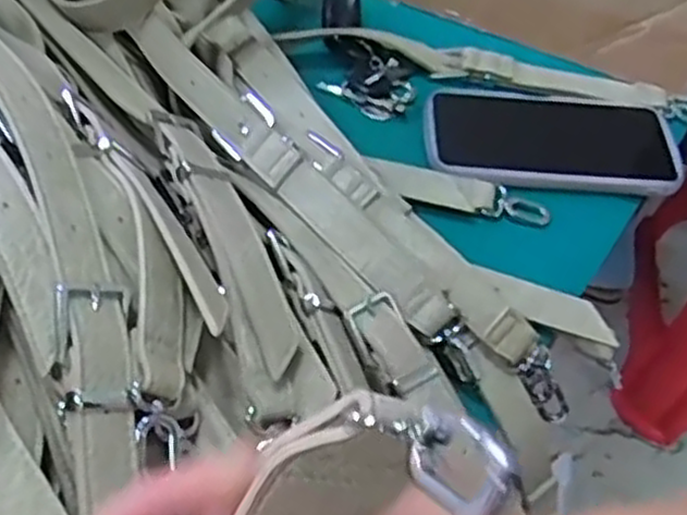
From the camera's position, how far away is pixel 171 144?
40.4 centimetres

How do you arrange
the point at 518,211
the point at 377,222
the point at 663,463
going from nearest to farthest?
the point at 377,222 → the point at 518,211 → the point at 663,463

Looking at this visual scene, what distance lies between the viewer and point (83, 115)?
1.271 feet

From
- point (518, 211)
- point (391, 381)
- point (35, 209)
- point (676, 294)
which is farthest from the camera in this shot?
point (676, 294)

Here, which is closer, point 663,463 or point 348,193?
point 348,193

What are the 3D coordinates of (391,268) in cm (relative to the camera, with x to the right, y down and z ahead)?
(2.5, 0.6, 41.9)

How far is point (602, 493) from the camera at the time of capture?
118.5 cm

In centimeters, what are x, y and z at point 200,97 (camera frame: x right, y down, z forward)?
(-8.4, -9.5, 46.6)

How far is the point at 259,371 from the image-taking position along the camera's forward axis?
347 millimetres

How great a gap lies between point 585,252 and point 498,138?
4.05 inches

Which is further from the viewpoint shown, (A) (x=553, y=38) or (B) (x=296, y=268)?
(A) (x=553, y=38)

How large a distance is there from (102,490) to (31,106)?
182mm

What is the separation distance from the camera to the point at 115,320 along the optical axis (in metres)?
0.315

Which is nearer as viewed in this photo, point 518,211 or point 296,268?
point 296,268

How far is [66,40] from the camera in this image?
19.01 inches

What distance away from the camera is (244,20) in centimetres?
52.8

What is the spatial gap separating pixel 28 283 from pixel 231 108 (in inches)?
7.52

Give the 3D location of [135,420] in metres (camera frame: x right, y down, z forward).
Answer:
(-0.081, 0.064, 0.306)

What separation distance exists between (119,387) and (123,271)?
0.179 feet

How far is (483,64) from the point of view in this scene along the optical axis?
59.3 cm

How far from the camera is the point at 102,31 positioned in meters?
0.510

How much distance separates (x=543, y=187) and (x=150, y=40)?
10.64 inches

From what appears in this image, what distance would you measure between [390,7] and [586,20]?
6.13 inches
